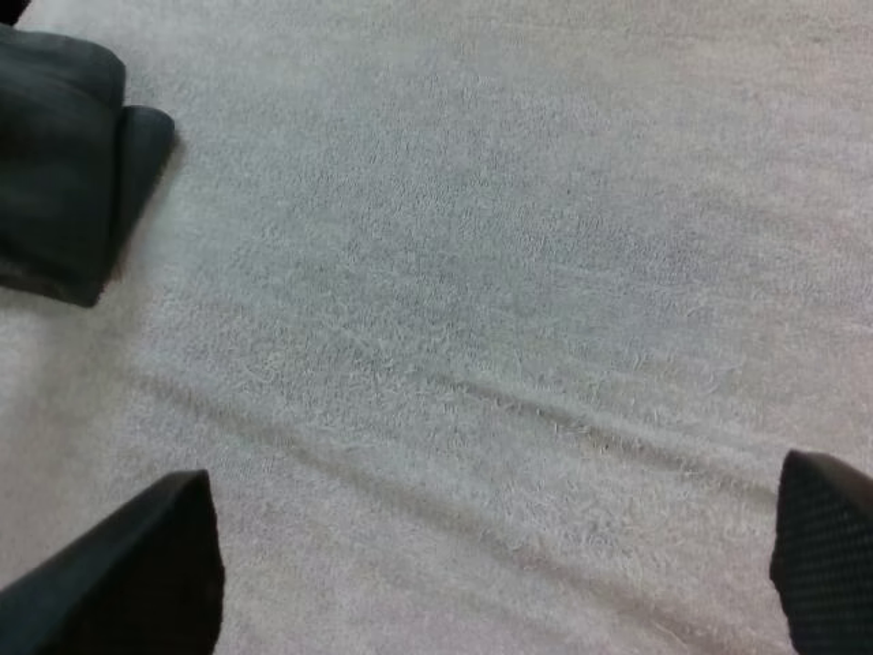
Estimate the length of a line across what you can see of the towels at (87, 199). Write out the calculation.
Real size ~ 18.6 cm
Edge pixels: (87, 41), (87, 306)
Apparent size = 306 - 41 = 265 px
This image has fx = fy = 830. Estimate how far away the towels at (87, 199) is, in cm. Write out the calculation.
Depth = focal length * real size / apparent size = 830 * 18.6 / 265 = 58.3 cm
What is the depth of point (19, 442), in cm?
52.4
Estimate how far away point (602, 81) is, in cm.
49.6
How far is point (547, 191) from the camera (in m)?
0.478
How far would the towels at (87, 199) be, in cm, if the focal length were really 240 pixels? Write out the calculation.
Depth = focal length * real size / apparent size = 240 * 18.6 / 265 = 16.8 cm
